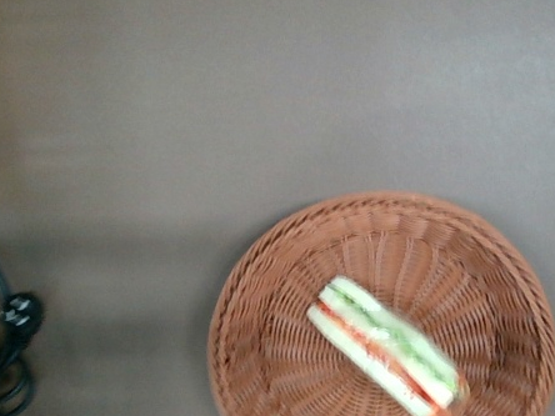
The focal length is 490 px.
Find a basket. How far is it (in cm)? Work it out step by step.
Pixel: (250, 286)
Edges: (215, 401), (545, 297)
Size in pixels = √((545 − 215)² + (401 − 297)²) = 346 px
True size ≈ 28.9 cm
Depth = focal length × true size ÷ size in pixels = 490 × 28.9 ÷ 346 = 40.9 cm
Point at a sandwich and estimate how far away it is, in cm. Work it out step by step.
Pixel: (388, 349)
Edges: (365, 374), (410, 324)
Size in pixels = √((410 − 365)² + (374 − 324)²) = 67 px
True size ≈ 5.4 cm
Depth = focal length × true size ÷ size in pixels = 490 × 5.4 ÷ 67 = 39.5 cm
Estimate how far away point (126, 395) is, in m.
0.496
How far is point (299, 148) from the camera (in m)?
0.422
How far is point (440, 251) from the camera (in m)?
0.425
